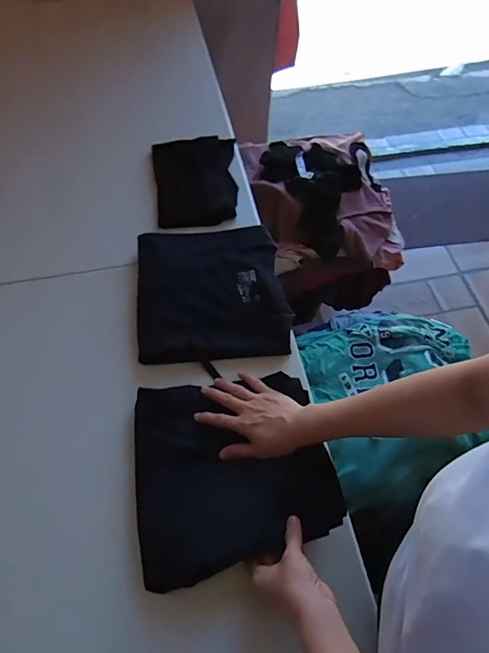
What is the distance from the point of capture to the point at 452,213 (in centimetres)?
180.7

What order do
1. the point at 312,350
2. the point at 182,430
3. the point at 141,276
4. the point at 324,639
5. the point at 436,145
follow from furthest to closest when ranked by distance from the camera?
the point at 436,145, the point at 312,350, the point at 141,276, the point at 182,430, the point at 324,639

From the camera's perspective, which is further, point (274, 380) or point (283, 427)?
point (274, 380)

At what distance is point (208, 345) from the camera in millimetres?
584

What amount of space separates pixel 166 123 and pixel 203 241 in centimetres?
57.0

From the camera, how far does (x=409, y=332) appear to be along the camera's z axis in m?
0.833

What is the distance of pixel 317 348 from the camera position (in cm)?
84.7

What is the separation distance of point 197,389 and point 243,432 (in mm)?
92

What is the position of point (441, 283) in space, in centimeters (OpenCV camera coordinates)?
(75.1, -16.4, 155.9)

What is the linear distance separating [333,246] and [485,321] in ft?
2.703

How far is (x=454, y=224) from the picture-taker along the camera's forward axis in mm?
1802

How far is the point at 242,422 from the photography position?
50.8 cm

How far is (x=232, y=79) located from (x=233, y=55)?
6.4 centimetres

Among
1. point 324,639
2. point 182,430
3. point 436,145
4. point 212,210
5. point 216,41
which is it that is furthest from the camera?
point 436,145

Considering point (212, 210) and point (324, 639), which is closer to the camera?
point (324, 639)

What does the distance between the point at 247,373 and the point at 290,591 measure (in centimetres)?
26.2

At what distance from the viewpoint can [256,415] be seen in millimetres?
511

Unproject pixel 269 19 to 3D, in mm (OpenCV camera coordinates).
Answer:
(77, -942, 1254)

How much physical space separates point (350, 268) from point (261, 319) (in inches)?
20.69

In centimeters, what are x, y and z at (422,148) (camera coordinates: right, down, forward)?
(85.1, -84.9, 195.4)

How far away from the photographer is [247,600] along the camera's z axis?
1.399 feet

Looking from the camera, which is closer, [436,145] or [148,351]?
[148,351]

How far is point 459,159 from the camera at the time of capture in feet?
6.304
